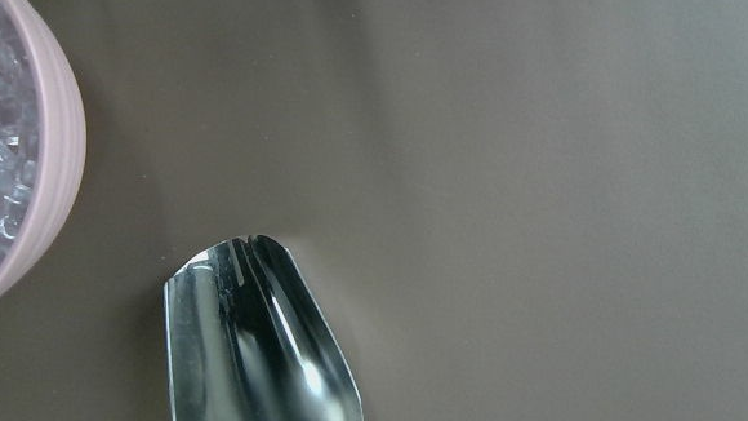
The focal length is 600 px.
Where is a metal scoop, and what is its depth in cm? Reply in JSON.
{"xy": [267, 413], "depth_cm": 31.5}
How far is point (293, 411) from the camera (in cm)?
31.7
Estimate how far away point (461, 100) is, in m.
0.335
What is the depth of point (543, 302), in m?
0.339
